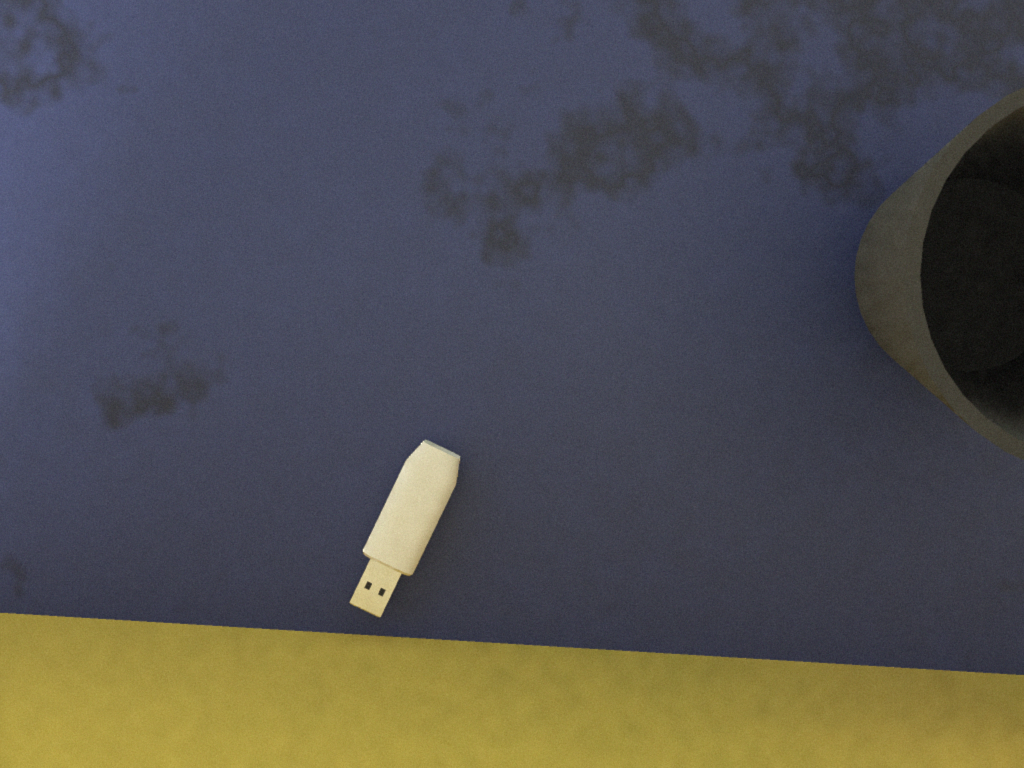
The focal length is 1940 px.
What's the spatial distance between the plug at (406, 523) and point (238, 19)?
A string stretched from the plug at (406, 523) to point (238, 19) would measure 0.125 m.
What's the spatial distance between point (696, 678) and point (222, 709)?
A string stretched from point (696, 678) to point (222, 709) would measure 0.114 m.
What's the spatial distance between point (220, 691) and point (708, 746)?
A string stretched from point (220, 691) to point (708, 746) would measure 0.100 m.
